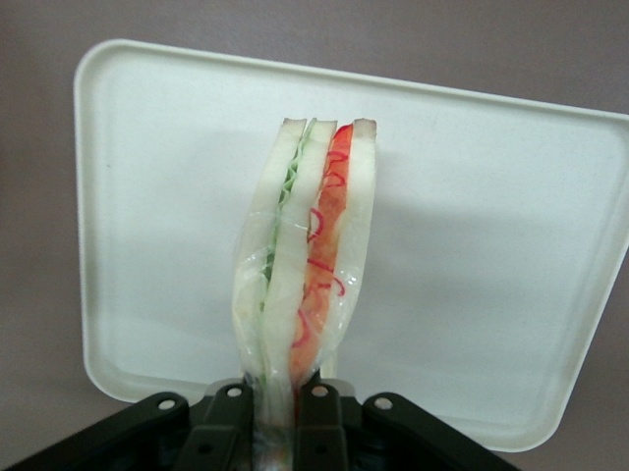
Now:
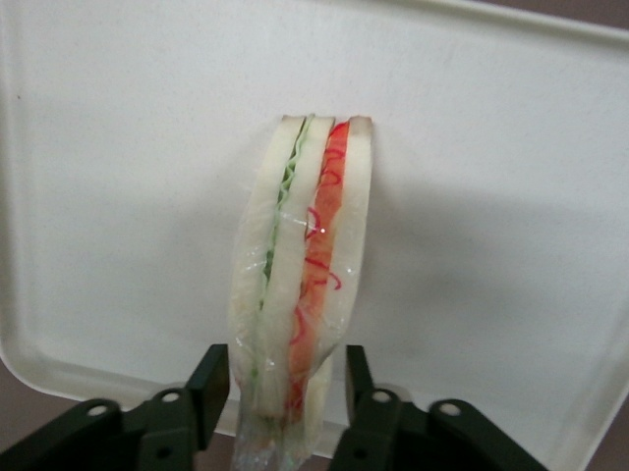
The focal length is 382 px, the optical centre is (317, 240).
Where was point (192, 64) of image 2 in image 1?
[244, 135]
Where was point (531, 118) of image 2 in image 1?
[495, 161]
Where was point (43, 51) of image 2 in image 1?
[130, 131]
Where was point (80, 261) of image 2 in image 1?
[152, 289]
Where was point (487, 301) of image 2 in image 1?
[475, 297]
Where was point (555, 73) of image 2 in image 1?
[509, 129]
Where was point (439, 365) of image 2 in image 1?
[443, 350]
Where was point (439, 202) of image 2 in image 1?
[434, 225]
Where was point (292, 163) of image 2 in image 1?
moved
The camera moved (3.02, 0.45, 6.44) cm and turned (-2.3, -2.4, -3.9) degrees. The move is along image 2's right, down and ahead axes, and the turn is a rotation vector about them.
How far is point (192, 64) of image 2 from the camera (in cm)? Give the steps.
Match in image 1: (244, 135)
Lens distortion: small
Without the rotation = (244, 135) rotated by (2.3, 2.4, 3.9) degrees = (268, 115)
Shift in x = 268 − 192 = 76 px
Pixels from centre = 268 − 317 = -49 px
Depth = (focal length × move right − pixels from centre × move ahead) / shift = (382 × 3.02 − (-49) × 6.44) / 76 = (1153.64 − (-315.56)) / 76 = 1469.2 / 76 = 19.3 cm
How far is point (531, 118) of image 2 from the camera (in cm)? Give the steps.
Match in image 1: (495, 161)
Lens distortion: small
Without the rotation = (495, 161) rotated by (2.3, 2.4, 3.9) degrees = (522, 156)
Shift in y = 156 − 118 = 38 px
Pixels from centre = 156 − 240 = -84 px
Depth = (focal length × move down − pixels from centre × move ahead) / shift = (382 × 0.45 − (-84) × 6.44) / 38 = (171.9 − (-540.96)) / 38 = 712.86 / 38 = 18.8 cm
